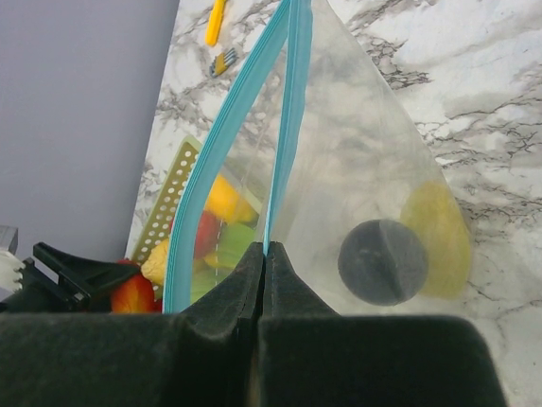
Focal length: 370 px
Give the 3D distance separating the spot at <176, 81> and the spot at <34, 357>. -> About 728 millimeters.
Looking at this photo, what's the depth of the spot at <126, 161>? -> About 775 millimeters.
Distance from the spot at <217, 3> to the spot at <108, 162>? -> About 371 millimeters.
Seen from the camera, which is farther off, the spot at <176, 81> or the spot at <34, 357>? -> The spot at <176, 81>.
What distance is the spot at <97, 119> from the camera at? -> About 725 millimeters.
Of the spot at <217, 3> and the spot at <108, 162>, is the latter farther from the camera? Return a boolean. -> True
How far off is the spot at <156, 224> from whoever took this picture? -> About 550 millimeters.
